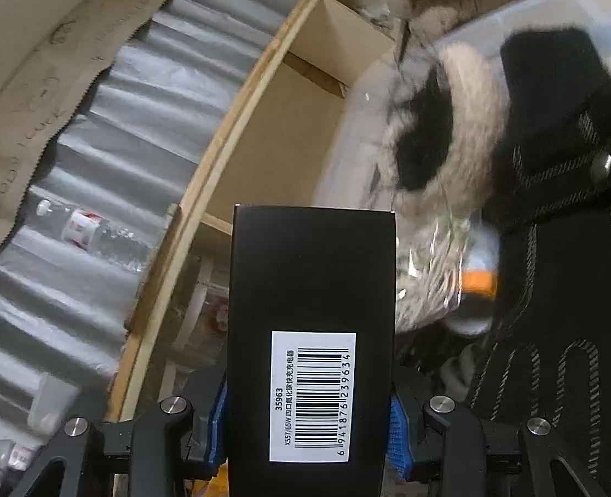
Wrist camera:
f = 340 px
Pixel <282, 384> vs pixel <92, 22>: is the first one farther from the camera?
Answer:
Nope.
Pixel <317, 239> vs pixel <486, 372>: is the first one farther from the camera?
Answer:
Nope.
Pixel <293, 407> vs pixel <443, 75>: is the first one farther from the camera?
Answer:
Nope.
Estimate depth: pixel <254, 86>. [inches] Roughly is fine.
Answer:
22 in.
